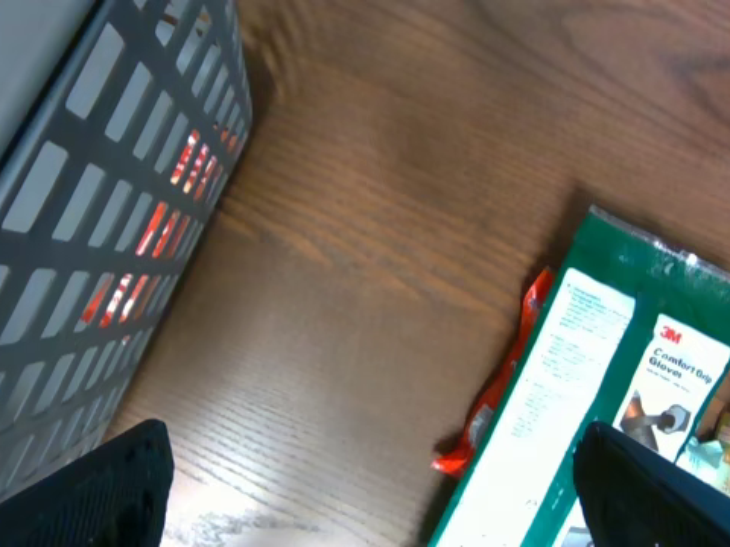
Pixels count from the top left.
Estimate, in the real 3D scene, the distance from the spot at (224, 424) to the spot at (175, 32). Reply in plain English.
The spot at (224, 424) and the spot at (175, 32) are 276 mm apart.
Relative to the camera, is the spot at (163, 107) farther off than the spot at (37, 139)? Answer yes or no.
Yes.
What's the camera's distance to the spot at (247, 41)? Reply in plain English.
The depth at the spot at (247, 41) is 377 mm.
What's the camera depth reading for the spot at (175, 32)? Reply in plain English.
The range from the camera to the spot at (175, 32) is 167 mm.
